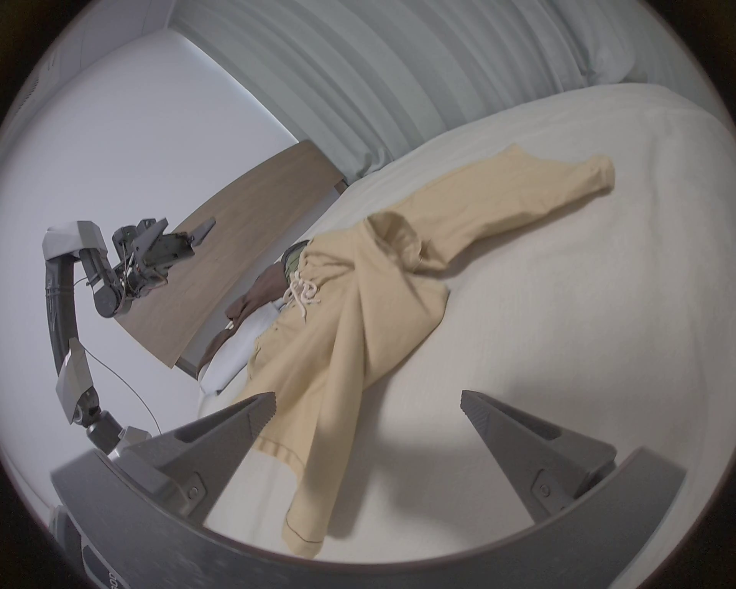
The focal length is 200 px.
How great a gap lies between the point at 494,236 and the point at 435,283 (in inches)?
2.87

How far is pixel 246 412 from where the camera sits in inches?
2.51

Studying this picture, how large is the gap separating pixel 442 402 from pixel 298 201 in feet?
4.04

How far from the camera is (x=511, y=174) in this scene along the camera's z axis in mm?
194

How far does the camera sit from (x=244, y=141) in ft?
2.97

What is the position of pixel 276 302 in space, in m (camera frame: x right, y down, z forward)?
(-0.202, 0.016, 0.417)

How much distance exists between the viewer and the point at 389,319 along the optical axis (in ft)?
0.45

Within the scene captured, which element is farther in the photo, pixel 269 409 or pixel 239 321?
pixel 239 321

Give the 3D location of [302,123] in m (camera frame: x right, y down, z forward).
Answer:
(-0.419, -1.109, 1.000)

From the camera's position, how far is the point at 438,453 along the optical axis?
0.08 metres

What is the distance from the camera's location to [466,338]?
11.8 cm

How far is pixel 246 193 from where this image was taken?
2.889ft

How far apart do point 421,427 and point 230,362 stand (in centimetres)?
39.7

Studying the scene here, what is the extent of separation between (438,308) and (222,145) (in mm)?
1431

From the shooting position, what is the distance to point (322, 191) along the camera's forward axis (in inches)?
46.28

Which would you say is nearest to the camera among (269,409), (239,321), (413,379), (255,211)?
(269,409)

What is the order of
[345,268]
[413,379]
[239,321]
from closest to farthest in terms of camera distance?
[413,379], [345,268], [239,321]

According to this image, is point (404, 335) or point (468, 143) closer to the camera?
point (404, 335)

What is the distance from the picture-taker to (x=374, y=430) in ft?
0.37

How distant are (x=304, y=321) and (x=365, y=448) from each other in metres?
0.21

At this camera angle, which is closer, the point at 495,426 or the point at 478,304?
the point at 495,426

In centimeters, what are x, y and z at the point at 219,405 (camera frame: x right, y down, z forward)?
(-28.5, 21.3, 29.5)
